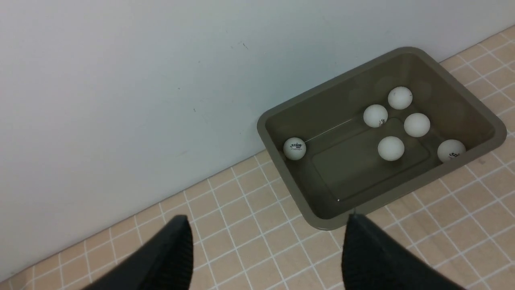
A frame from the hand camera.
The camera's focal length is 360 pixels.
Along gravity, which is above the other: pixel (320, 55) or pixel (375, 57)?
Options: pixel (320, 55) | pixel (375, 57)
pixel (320, 55)
